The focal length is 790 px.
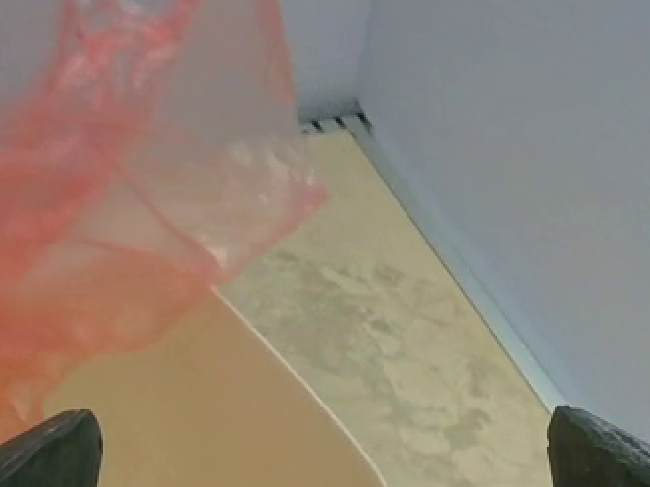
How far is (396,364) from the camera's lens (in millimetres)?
674

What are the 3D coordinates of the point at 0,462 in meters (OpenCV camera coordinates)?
(-0.047, 0.032, 0.110)

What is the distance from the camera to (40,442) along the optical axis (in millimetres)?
121

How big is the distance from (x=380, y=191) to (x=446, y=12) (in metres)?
0.19

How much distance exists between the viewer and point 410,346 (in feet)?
2.26

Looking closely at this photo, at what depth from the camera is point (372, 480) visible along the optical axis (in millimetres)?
302

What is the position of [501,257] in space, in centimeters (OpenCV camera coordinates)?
(16.8, 1.4, 74.6)

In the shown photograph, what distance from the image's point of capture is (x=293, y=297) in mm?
714

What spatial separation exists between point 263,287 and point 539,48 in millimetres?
312

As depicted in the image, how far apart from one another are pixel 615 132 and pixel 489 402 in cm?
24.0

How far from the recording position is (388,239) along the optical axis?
2.588 ft

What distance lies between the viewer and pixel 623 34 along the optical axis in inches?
22.65

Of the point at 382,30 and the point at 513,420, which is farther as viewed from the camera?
the point at 382,30

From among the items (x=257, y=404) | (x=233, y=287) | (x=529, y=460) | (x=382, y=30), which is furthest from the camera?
(x=382, y=30)

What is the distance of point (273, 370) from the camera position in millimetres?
353

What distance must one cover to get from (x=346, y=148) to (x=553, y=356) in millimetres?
338

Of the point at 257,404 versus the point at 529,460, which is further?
the point at 529,460

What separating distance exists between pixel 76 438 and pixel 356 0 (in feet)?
2.64

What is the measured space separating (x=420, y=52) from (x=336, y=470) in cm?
57.4

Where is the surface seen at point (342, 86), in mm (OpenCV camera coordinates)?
(21, -183, 952)

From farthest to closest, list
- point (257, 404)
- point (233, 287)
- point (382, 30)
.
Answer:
point (382, 30) > point (233, 287) > point (257, 404)

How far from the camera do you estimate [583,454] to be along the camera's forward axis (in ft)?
0.42
